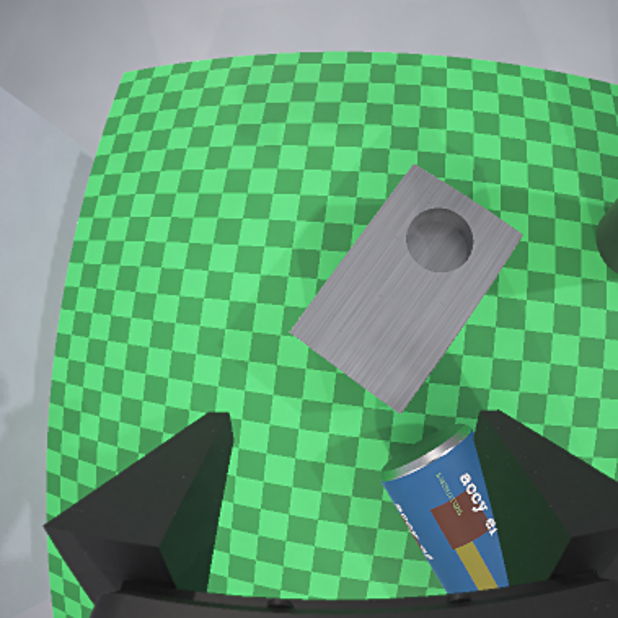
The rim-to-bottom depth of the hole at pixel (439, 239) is 2.4 centimetres.
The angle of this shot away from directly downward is 14 deg.
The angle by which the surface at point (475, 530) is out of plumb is 83 deg.
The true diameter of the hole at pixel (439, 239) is 3.9 centimetres.
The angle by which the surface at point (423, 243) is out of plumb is 90 deg.
